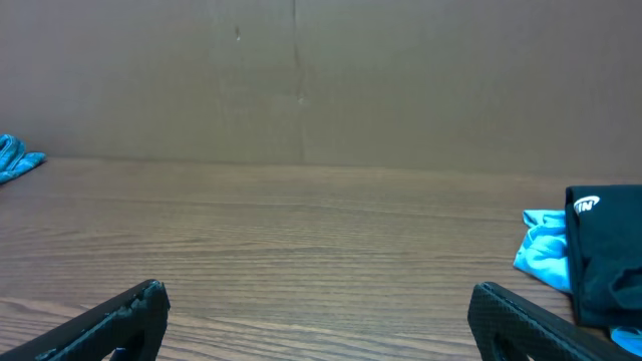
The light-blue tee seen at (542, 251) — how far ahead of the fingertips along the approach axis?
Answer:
225 millimeters
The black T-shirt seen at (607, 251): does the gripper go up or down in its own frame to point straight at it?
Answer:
Down
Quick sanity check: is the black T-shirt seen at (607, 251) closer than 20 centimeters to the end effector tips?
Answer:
No
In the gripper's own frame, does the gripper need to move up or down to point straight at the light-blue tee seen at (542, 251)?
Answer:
Down
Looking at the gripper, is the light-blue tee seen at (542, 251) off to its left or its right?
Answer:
Right
